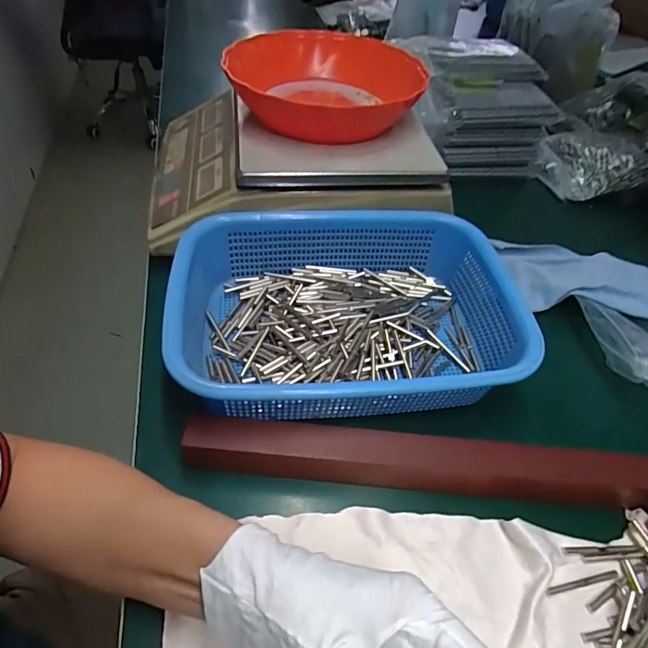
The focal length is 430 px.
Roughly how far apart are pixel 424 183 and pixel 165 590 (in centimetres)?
38.8

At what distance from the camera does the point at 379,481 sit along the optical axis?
31.8 cm

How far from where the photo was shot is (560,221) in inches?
25.79

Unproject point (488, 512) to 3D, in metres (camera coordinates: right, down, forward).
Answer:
(0.119, 0.137, 0.315)

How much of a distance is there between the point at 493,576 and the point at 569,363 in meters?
0.26

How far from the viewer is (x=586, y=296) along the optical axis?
17.00 inches

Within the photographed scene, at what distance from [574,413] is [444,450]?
0.795 feet

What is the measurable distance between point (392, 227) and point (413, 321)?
0.10 meters

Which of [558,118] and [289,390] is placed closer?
[289,390]

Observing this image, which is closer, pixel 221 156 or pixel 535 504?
pixel 535 504

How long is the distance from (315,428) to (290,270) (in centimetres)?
19.7

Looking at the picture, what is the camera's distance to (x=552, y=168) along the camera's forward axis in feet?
2.05

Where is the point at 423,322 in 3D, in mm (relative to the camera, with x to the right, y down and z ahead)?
(98, -2, 429)

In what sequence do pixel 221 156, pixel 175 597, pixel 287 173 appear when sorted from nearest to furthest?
1. pixel 175 597
2. pixel 287 173
3. pixel 221 156

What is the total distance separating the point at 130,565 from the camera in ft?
0.78

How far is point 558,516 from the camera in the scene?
31.8 centimetres

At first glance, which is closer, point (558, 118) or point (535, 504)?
point (535, 504)

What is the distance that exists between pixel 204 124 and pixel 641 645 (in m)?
0.61

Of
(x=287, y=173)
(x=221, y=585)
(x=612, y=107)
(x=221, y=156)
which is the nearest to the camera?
(x=221, y=585)

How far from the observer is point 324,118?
1.311 feet

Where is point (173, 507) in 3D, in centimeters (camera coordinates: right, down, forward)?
(-8.6, 10.4, 24.8)

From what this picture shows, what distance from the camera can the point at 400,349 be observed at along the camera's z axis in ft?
1.29

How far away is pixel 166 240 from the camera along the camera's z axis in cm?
42.9
